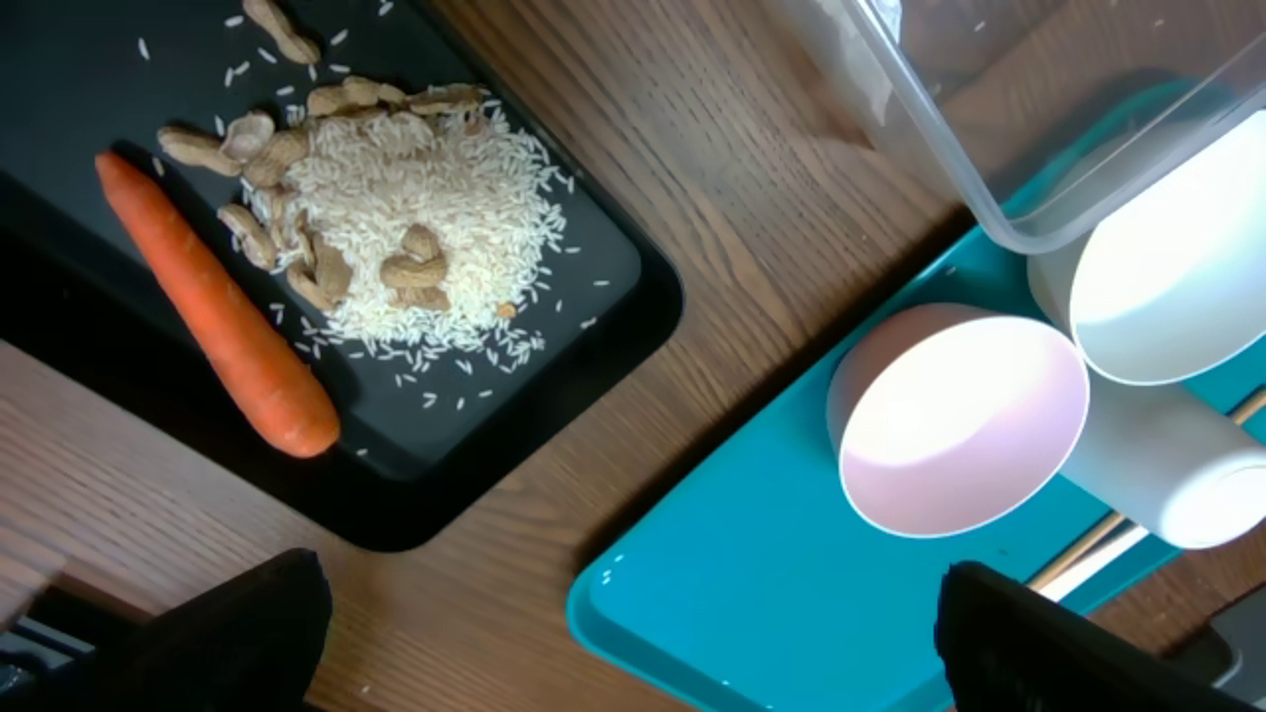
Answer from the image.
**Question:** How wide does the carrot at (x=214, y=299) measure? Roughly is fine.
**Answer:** ~1 inch

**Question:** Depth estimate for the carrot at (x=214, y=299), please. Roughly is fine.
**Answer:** ~10 inches

